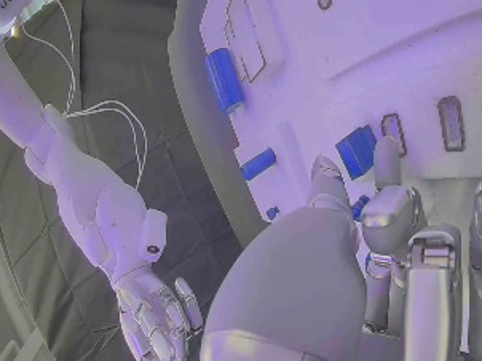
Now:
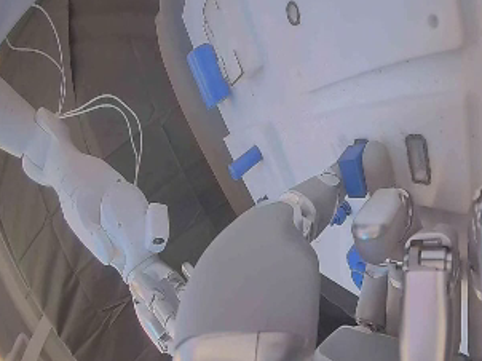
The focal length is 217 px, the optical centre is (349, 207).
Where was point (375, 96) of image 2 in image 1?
[405, 70]
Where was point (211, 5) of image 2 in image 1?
[237, 1]
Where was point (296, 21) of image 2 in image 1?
[326, 6]
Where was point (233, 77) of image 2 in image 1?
[254, 72]
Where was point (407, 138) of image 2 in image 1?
[440, 102]
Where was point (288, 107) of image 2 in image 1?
[309, 100]
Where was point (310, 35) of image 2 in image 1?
[340, 17]
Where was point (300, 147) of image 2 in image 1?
[320, 143]
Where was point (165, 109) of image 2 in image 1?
[171, 133]
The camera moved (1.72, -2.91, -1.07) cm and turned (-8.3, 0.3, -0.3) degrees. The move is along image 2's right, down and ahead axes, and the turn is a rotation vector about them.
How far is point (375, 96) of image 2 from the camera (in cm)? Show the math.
Same point in image 1: (405, 70)
Lens distortion: too large to triangulate
Depth ≈ 11.2 cm
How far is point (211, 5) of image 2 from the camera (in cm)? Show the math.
Same point in image 1: (237, 1)
Lens distortion: too large to triangulate
Depth ≈ 13.0 cm
